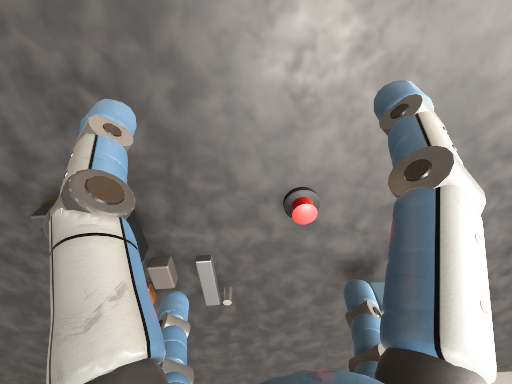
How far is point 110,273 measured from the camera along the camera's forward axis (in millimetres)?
49

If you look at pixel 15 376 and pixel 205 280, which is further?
pixel 15 376

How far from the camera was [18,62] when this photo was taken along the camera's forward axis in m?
0.323

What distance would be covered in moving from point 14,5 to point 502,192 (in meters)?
0.734

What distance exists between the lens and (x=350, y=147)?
1.298ft

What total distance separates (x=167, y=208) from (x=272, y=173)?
0.185 meters

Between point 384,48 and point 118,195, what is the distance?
37.3cm

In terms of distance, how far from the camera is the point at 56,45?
0.315 metres

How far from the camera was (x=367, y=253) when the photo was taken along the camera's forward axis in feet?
1.680

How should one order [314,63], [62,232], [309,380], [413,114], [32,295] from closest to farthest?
[309,380], [62,232], [413,114], [314,63], [32,295]

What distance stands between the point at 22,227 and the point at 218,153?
36.9 cm

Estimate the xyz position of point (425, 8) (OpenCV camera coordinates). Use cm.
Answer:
(19.8, -21.4, 30.8)

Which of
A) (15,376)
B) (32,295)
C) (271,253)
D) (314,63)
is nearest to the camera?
(314,63)

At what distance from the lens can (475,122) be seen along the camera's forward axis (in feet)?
1.252

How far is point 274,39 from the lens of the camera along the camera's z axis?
319 mm

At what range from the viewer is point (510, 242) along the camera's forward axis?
20.06 inches

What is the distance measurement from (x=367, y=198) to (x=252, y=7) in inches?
12.85

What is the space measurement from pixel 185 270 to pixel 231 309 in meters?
0.153

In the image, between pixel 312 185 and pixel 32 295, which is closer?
pixel 312 185

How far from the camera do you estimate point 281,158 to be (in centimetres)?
40.1

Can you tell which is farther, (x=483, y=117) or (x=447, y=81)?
(x=483, y=117)

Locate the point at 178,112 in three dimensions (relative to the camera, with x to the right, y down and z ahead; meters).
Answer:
(-0.106, -0.109, 0.360)

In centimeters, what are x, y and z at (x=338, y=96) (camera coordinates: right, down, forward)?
(11.1, -12.9, 35.6)
